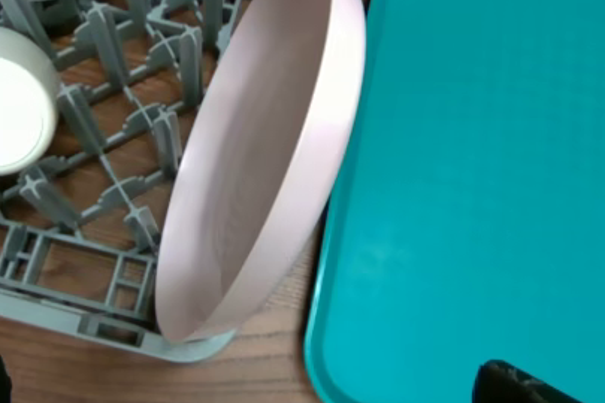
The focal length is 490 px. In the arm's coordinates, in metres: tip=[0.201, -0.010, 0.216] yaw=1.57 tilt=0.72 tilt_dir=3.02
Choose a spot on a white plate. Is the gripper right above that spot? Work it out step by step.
White plate: pixel (277, 112)
Where the gripper would land: (211, 357)
Offset right in the image: about 0.030 m
Offset up in the image: about 0.118 m
Image right, in the arm's axes = (cos(yaw), sin(yaw)) = (cos(1.57), sin(1.57)) = (0.001, 1.000)
Image up, in the arm's axes = (-sin(yaw), cos(yaw)) = (-1.000, 0.001)
Move = offset right * image right + offset up * image up = 0.030 * (0.001, 1.000) + 0.118 * (-1.000, 0.001) = (-0.118, 0.030) m
Goal = tip + move = (0.201, -0.010) + (-0.118, 0.030) = (0.083, 0.020) m
Length of the move = sqrt((-0.118)^2 + 0.030^2) = 0.122 m
Lined up (within 0.02 m)? 0.122 >= 0.02, so no
